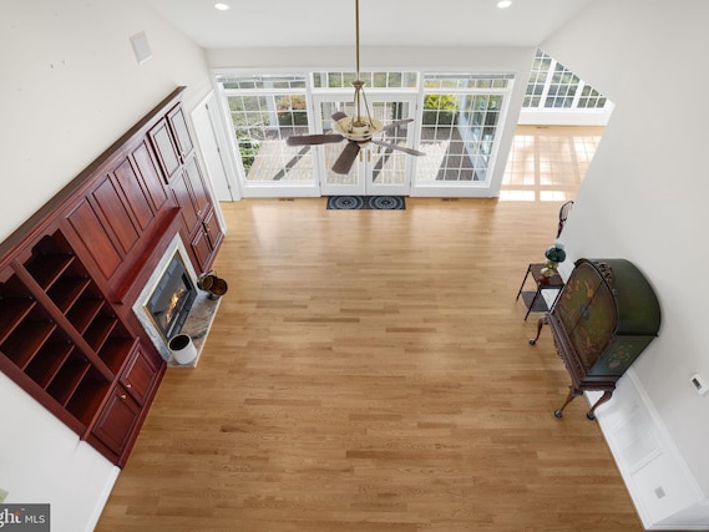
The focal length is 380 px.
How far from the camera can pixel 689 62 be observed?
2751mm

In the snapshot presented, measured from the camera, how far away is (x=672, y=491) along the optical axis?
2.84 metres

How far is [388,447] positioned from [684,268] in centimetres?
284

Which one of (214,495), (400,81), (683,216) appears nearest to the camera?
(683,216)

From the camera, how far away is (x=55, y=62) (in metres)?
2.92

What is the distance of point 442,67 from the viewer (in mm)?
5465

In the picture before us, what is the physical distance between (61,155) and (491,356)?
4487 mm

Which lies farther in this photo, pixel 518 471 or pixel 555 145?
pixel 555 145

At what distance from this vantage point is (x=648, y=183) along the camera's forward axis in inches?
124

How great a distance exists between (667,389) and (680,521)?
1.06m

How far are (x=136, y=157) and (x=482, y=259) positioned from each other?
454 cm

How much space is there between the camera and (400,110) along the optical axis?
602cm

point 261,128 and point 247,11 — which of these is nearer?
point 247,11

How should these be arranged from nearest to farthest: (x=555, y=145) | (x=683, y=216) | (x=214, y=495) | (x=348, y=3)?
(x=683, y=216) → (x=214, y=495) → (x=348, y=3) → (x=555, y=145)

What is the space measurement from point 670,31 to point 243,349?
5.00 metres

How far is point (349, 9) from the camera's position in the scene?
4202 mm

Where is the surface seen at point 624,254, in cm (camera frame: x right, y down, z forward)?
(249, -10, 341)

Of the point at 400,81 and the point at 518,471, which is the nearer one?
the point at 518,471

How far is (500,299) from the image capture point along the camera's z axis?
16.2ft

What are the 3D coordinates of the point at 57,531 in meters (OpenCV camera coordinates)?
(-2.18, 1.95, 2.82)

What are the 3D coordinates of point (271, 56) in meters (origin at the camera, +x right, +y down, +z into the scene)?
(-1.21, -3.04, 5.50)

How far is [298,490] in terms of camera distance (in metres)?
3.33

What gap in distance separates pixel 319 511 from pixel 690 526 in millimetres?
3007
